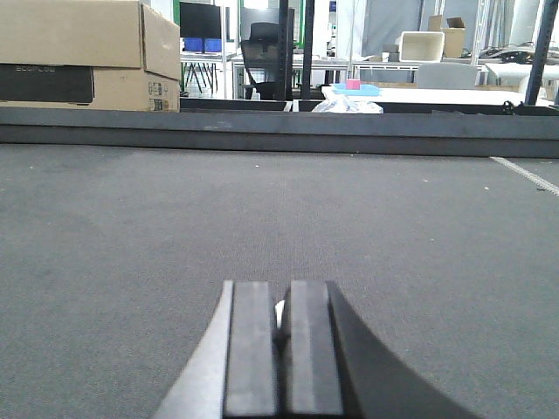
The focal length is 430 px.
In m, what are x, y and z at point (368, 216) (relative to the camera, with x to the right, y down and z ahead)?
(0.123, 0.029, 0.597)

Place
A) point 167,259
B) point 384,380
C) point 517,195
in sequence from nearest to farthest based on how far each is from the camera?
1. point 384,380
2. point 167,259
3. point 517,195

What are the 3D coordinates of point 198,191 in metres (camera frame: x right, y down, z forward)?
(-0.126, -0.006, 0.677)

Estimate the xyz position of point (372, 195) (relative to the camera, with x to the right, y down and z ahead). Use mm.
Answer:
(146, 1, 677)

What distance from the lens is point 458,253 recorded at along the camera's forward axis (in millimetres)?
494

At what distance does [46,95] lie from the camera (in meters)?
0.934

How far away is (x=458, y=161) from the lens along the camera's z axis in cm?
85.9

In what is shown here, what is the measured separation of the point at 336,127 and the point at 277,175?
0.645 feet

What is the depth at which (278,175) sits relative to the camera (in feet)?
2.521

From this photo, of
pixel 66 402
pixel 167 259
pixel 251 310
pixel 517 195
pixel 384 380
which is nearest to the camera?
pixel 384 380

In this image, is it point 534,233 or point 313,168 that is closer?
point 534,233

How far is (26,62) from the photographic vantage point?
2.986 ft

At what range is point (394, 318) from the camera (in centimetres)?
37.4

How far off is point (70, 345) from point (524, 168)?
80.7 cm

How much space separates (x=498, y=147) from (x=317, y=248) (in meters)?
0.584

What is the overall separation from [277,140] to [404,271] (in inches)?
19.71

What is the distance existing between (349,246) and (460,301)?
5.49 inches

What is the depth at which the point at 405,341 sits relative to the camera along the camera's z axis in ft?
1.127

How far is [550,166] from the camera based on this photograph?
837mm

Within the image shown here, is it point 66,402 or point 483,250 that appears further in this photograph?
point 483,250

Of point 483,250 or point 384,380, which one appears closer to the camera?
point 384,380

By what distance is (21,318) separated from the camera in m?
0.366

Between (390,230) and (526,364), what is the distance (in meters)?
0.247
